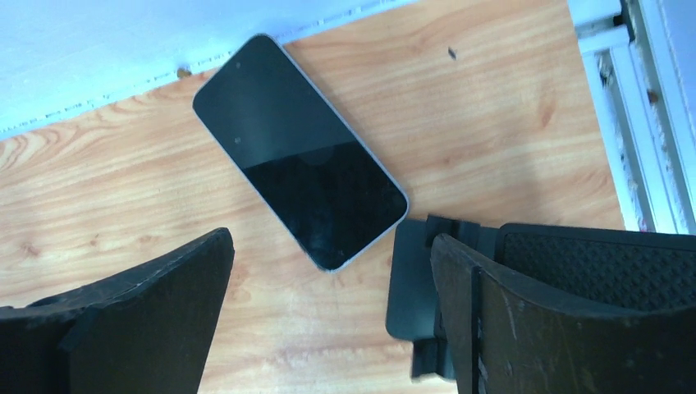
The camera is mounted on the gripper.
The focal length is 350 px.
Relative to the jaws, the side-to-side position of the phone at (329, 190) is 0.3 cm to the left.
Ignoring sideways offset, the phone at (329, 190) is ahead of the fingertips along the gripper's axis by 5.9 cm.
